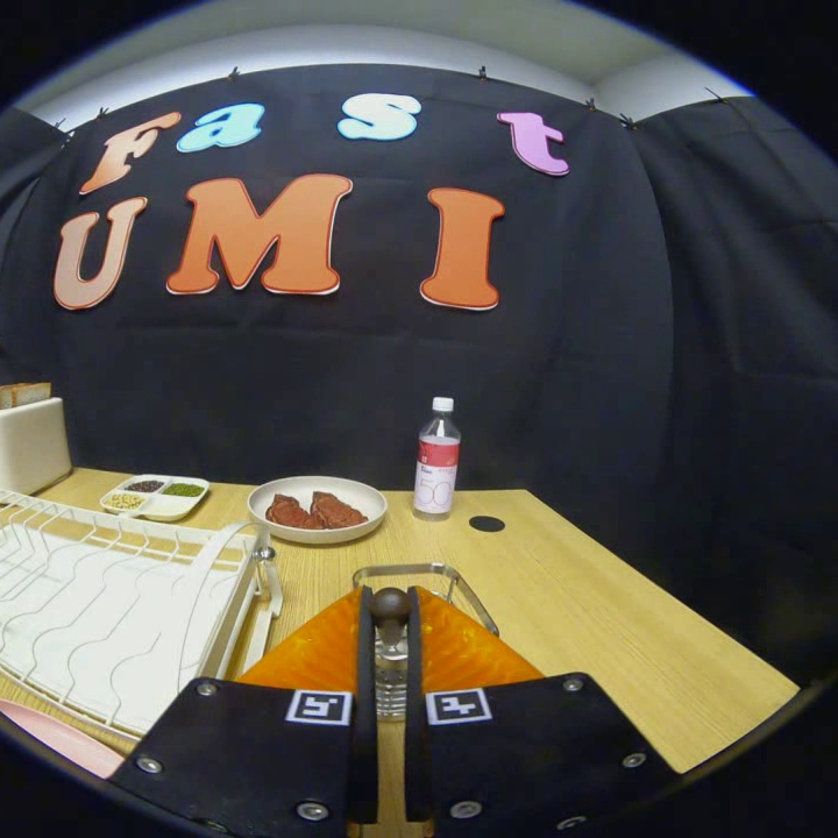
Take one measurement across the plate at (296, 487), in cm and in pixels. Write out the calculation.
True span ≈ 18.3 cm
Opposite edges: (249, 510), (385, 510)
Apparent span = 385 - 249 = 136 px
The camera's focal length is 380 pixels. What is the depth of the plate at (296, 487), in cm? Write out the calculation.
Distance = focal length * true span / apparent span = 380 * 18.3 / 136 = 51.1 cm
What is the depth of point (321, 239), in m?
0.59
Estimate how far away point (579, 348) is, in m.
0.66
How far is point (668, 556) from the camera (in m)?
0.50
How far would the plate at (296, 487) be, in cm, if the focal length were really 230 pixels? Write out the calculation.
Distance = focal length * true span / apparent span = 230 * 18.3 / 136 = 30.9 cm
